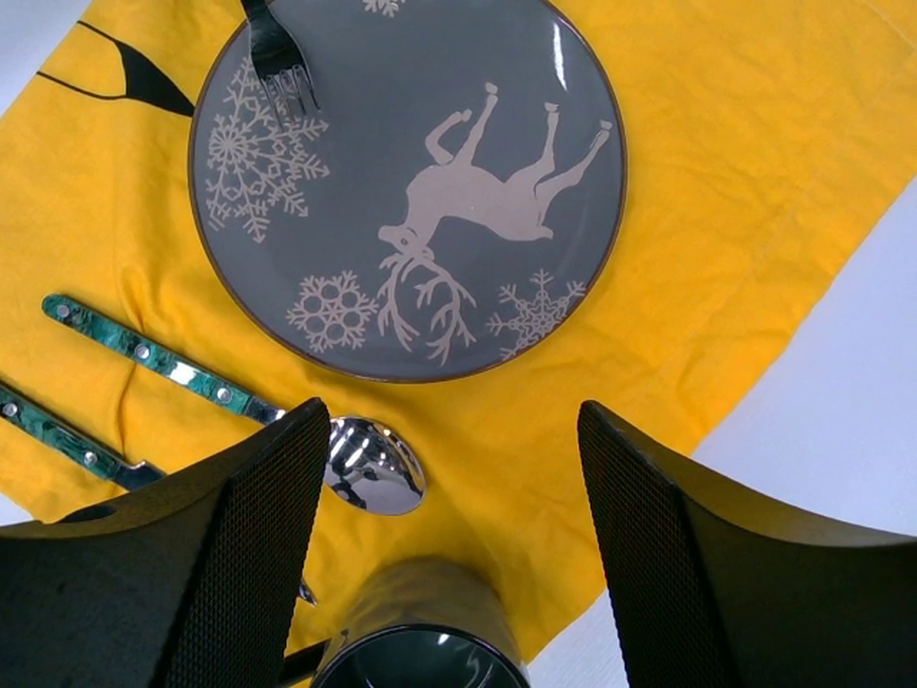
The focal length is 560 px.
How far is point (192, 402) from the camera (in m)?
0.281
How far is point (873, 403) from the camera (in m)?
0.295
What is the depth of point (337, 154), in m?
0.284
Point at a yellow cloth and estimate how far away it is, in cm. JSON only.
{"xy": [768, 111], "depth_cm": 29.6}
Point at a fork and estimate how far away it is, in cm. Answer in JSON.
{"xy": [278, 60], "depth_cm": 27.4}
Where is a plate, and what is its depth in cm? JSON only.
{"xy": [411, 232], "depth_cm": 28.5}
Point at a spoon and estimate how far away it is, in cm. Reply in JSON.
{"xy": [374, 472], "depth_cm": 26.3}
